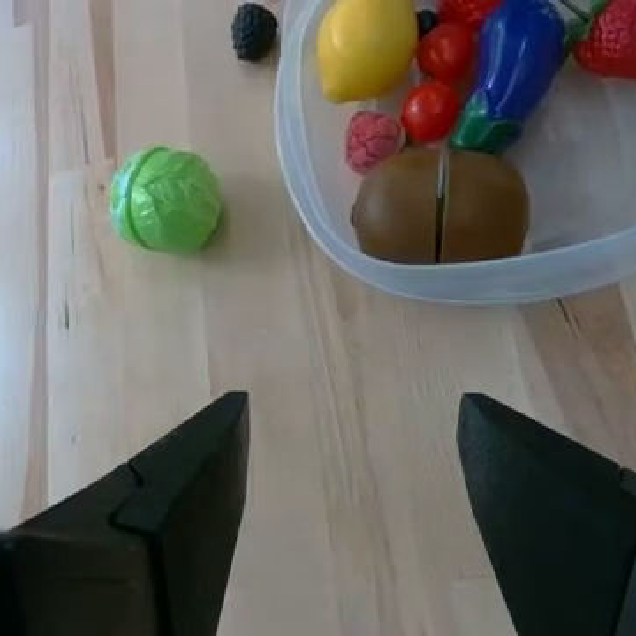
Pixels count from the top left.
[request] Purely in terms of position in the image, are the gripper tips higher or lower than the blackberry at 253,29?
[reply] Lower
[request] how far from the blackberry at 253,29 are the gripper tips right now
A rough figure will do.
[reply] Approx. 10 in
